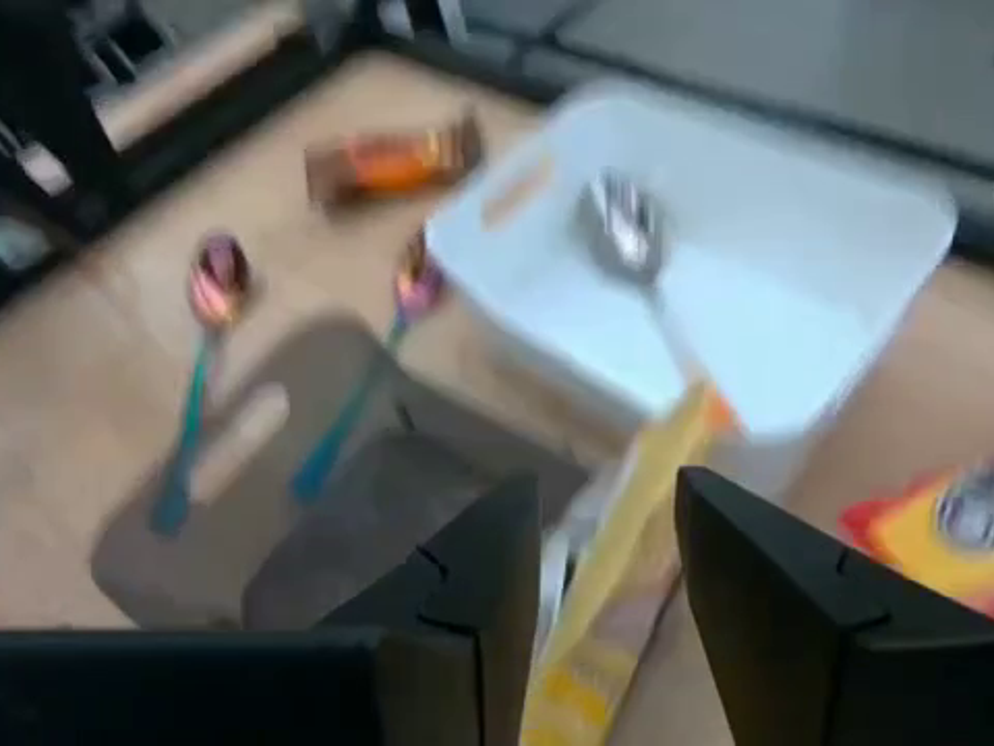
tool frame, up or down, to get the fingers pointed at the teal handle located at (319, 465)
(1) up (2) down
(2)
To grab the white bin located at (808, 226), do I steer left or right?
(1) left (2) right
(2)
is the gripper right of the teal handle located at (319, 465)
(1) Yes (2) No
(1)
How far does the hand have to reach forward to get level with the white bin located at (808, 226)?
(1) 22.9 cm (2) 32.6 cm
(1)
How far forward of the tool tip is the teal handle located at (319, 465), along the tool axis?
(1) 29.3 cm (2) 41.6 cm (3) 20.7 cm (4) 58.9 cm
(3)
